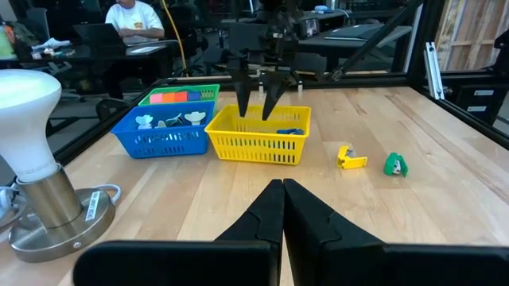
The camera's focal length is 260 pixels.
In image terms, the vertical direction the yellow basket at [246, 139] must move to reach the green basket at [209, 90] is up.
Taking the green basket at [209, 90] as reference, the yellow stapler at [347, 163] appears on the right side in the photo.
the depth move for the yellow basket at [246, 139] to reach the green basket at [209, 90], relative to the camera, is farther
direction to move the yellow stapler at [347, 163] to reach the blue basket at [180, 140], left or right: left
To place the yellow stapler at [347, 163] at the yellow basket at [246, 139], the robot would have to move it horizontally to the left in the image.
